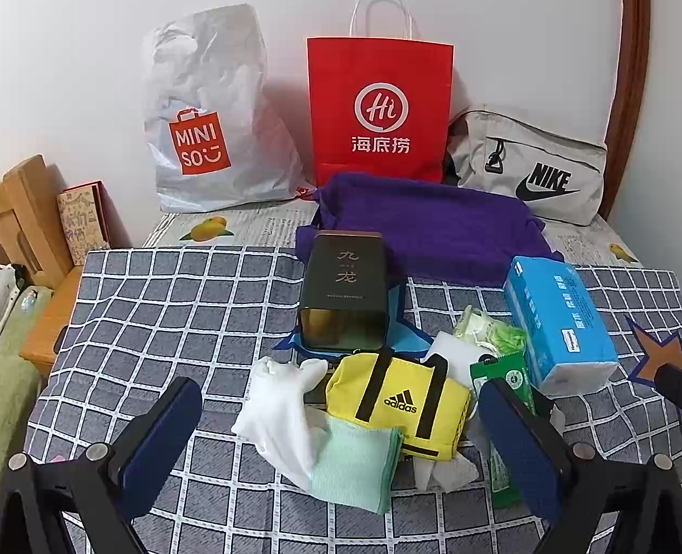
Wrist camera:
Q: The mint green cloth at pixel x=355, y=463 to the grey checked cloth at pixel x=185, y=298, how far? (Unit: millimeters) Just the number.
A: 273
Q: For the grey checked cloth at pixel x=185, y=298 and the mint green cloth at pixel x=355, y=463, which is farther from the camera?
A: grey checked cloth
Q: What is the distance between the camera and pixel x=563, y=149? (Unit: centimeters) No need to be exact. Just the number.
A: 49
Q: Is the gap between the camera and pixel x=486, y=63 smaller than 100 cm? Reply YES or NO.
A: YES.
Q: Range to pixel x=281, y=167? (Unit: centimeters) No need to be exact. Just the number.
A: 51
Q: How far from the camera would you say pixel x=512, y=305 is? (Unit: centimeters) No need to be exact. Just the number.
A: 35
